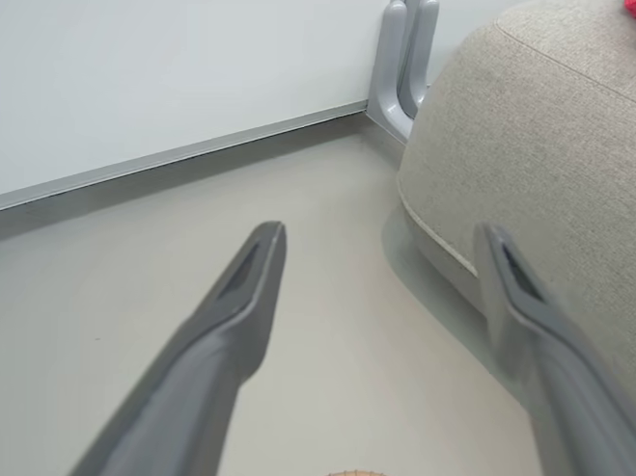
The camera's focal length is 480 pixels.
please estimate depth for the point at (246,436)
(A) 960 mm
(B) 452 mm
(B) 452 mm
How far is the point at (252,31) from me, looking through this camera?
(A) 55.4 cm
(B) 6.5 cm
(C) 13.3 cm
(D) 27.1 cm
(A) 55.4 cm
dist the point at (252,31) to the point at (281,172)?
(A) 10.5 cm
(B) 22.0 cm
(B) 22.0 cm
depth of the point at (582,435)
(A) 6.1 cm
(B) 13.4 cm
(A) 6.1 cm
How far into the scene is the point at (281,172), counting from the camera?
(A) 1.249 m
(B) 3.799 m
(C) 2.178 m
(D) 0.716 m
(D) 0.716 m
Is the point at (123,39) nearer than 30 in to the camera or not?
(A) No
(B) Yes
(B) Yes
